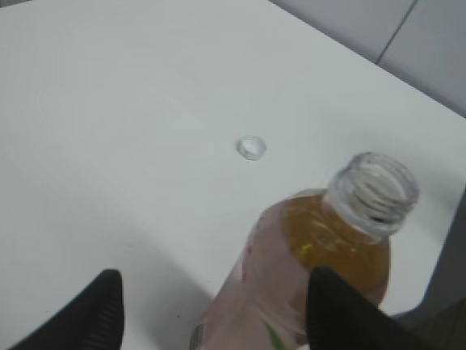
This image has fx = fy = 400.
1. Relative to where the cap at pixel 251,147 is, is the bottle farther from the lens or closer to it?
Closer.
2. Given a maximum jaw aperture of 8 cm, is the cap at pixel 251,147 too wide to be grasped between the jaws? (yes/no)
No.
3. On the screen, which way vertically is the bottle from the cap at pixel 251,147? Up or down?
Down.
